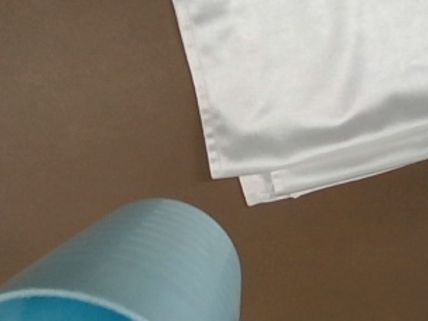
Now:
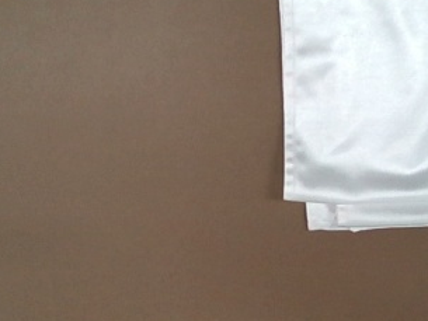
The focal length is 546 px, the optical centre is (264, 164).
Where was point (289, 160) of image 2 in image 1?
[210, 136]
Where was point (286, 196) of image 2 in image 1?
[215, 175]
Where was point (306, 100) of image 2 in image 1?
[215, 69]
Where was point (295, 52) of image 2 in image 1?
[192, 21]
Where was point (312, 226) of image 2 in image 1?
[251, 201]
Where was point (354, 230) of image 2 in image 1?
[295, 196]
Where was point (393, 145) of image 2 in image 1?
[315, 97]
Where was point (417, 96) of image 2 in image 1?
[329, 41]
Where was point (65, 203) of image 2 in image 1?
out of view
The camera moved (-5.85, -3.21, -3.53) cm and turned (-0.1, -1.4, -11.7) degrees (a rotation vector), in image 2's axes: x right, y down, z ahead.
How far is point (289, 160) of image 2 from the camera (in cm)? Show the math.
Match in image 1: (210, 136)
Lens distortion: small
Without the rotation = (210, 136) rotated by (0.1, 1.4, 11.7) degrees = (230, 126)
Parallax in x = 230 - 289 = -59 px
Pixels from centre = 230 - 264 = -34 px
Depth = (focal length × move right - pixels from centre × move ahead) / parallax = (546 × (-5.85) - (-34) × (-3.53)) / (-59) = (-3194.1 - 120.02) / (-59) = -3314.12 / (-59) = 56.2 cm
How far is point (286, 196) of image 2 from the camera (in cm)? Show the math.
Match in image 1: (215, 175)
Lens distortion: small
Without the rotation = (215, 175) rotated by (0.1, 1.4, 11.7) degrees = (227, 165)
Parallax in x = 227 - 286 = -59 px
Pixels from centre = 227 - 264 = -37 px
Depth = (focal length × move right - pixels from centre × move ahead) / parallax = (546 × (-5.85) - (-37) × (-3.53)) / (-59) = (-3194.1 - 130.61) / (-59) = -3324.71 / (-59) = 56.4 cm
